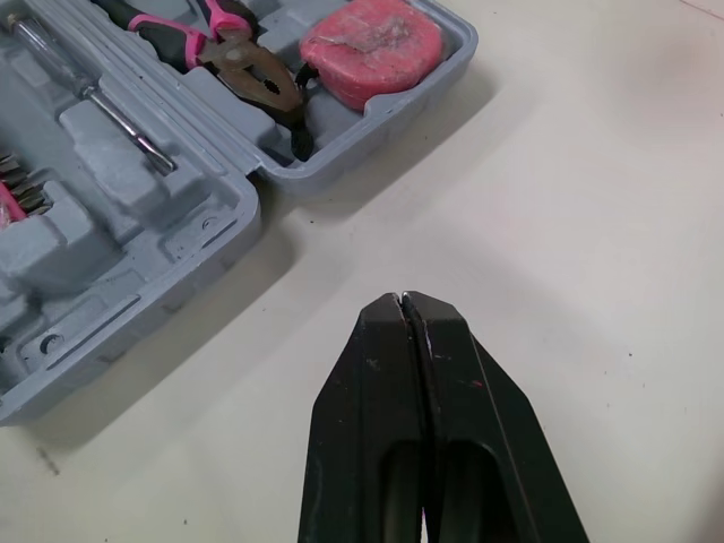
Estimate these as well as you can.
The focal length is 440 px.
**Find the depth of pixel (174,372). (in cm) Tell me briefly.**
From the lens, pixel (174,372) is about 15.2 cm away.

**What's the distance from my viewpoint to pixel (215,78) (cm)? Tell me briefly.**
Pixel (215,78) appears at a camera distance of 19.7 cm.

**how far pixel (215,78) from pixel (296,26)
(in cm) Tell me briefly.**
A straight line from pixel (215,78) to pixel (296,26) would be 5.1 cm long.

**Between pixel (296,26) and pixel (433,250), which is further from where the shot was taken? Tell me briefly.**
Between pixel (433,250) and pixel (296,26), the object deeper in the scene is pixel (296,26).

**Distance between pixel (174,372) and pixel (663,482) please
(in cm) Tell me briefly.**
Taking depth into account, pixel (174,372) and pixel (663,482) are 16.3 cm apart.

